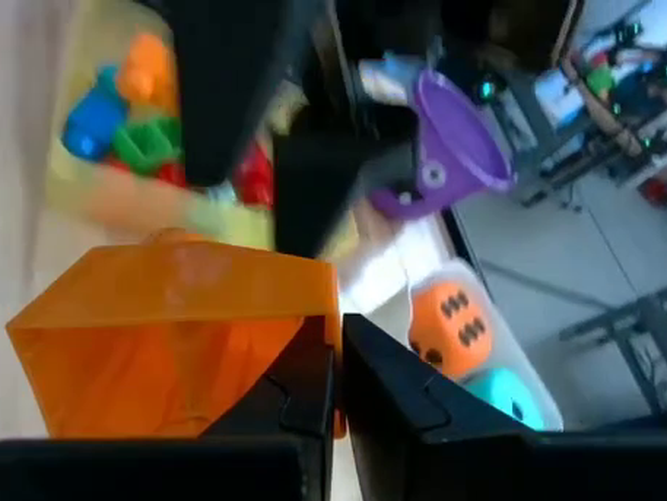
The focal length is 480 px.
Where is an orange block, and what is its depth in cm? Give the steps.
Location: (450, 330)
Edge pixels: (426, 289), (472, 370)
Size in the image = √((472 - 426)² + (370 - 289)²) = 93 px
Real size ≈ 8.1 cm
Distance = focal length × real size / size in the image = 480 × 8.1 / 93 = 41.8 cm
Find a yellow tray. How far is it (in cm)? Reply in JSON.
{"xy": [135, 205], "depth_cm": 33.2}
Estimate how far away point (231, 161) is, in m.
0.097
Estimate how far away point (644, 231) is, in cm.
496.3
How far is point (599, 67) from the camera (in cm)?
313.4
